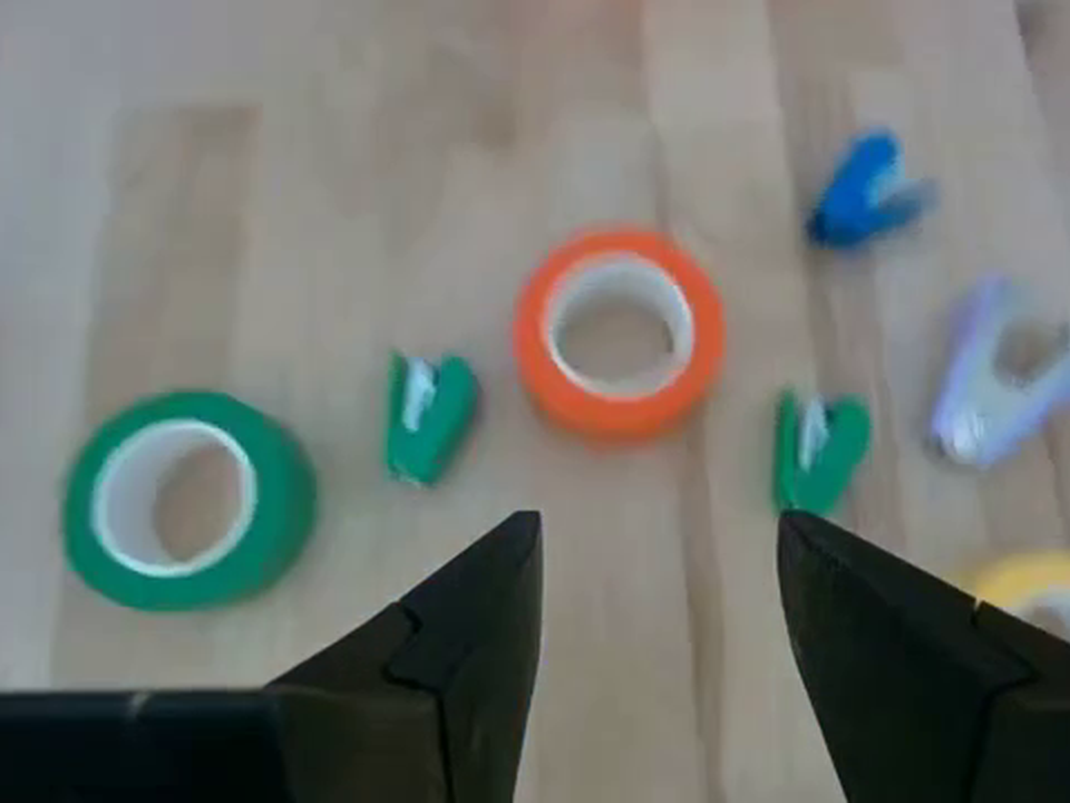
Question: For my lab report, what is the width of the orange roll? A rough figure will do. Tell me briefly.
Answer: Just about 61 mm.

Question: I want to know how far the orange roll is from the camera. A rough figure will do. Answer in a sentence.
Answer: The orange roll sits about 213 mm away.

